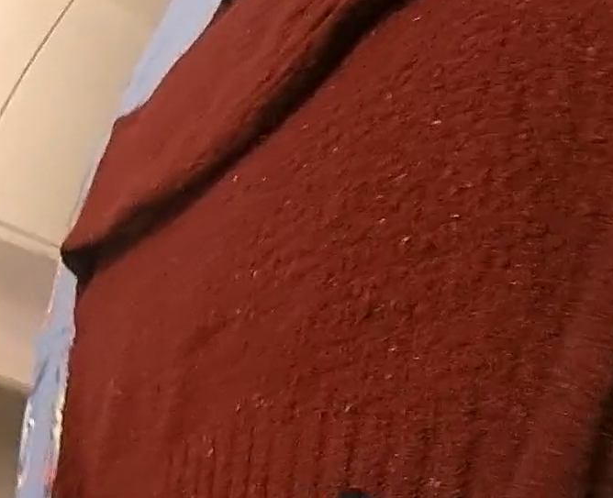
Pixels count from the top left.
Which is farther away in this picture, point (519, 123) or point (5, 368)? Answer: Point (5, 368) is deeper.
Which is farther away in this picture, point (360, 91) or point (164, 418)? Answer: Point (164, 418) is deeper.
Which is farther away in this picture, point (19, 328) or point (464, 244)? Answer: Point (19, 328) is deeper.
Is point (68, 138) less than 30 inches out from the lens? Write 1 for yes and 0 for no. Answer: 0
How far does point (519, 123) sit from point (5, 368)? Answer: Roughly 67.2 inches.
